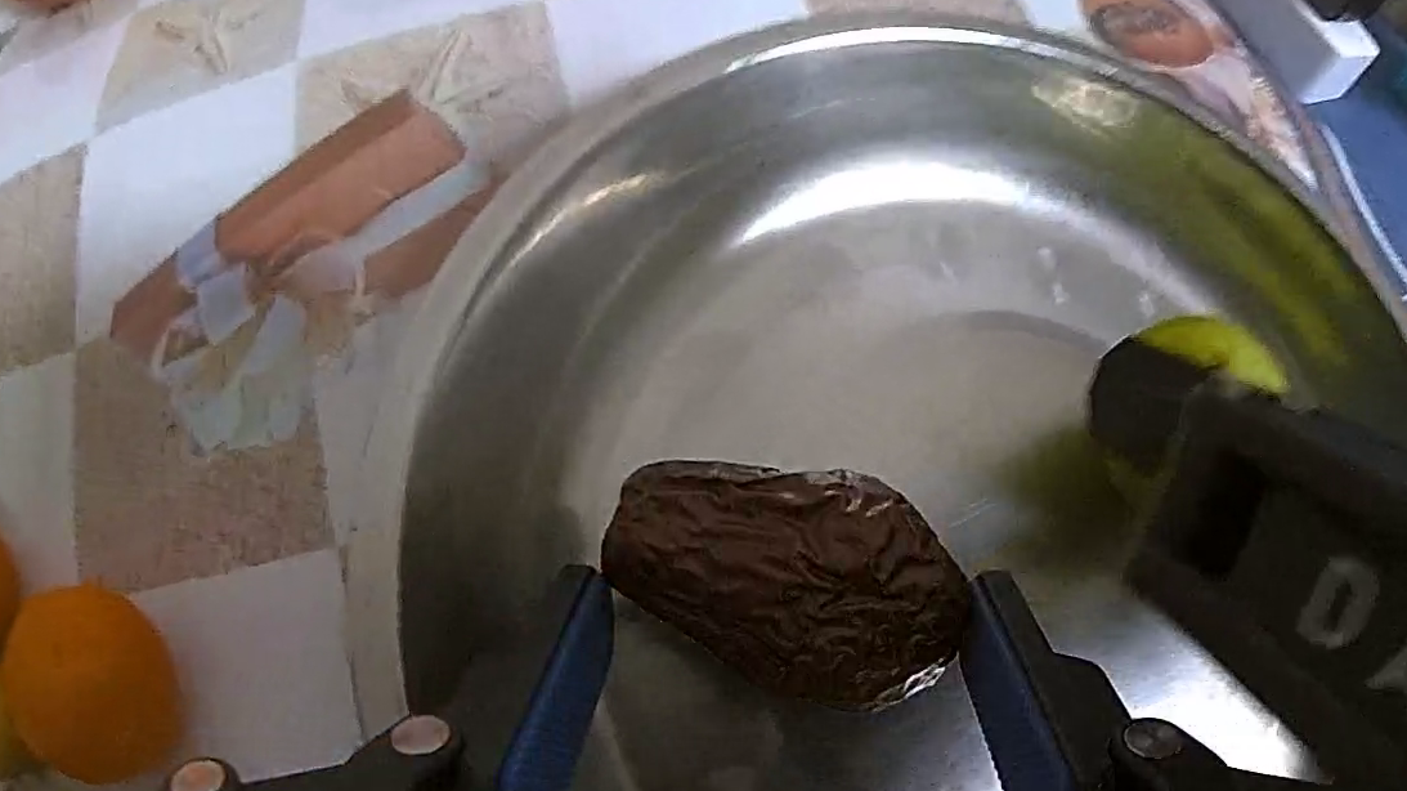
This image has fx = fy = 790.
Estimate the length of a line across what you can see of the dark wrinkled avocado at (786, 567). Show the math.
Actual size ~ 3.3 cm
Edges: (761, 687), (807, 473)
Size in pixels = sqrt((807 - 761)**2 + (687 - 473)**2) = 219 px
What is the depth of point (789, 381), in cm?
15.5
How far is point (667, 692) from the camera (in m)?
0.126
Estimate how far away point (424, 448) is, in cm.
10.9
